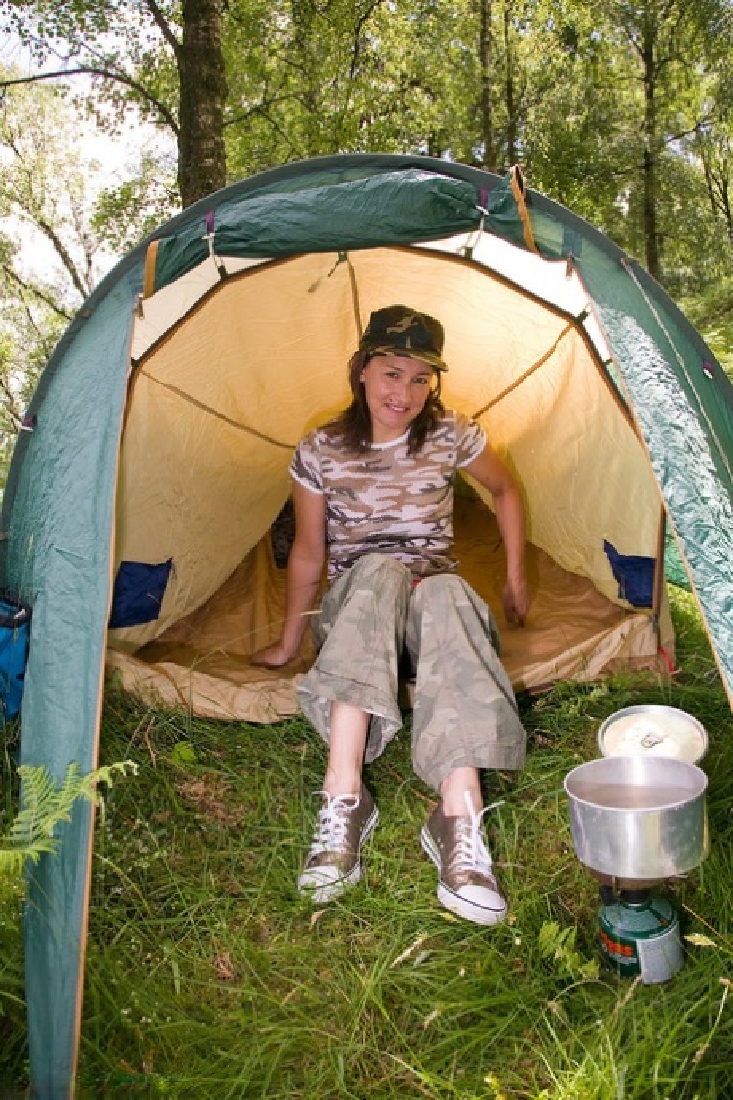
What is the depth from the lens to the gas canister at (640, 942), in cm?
155.1
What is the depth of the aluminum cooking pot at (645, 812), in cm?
144.3
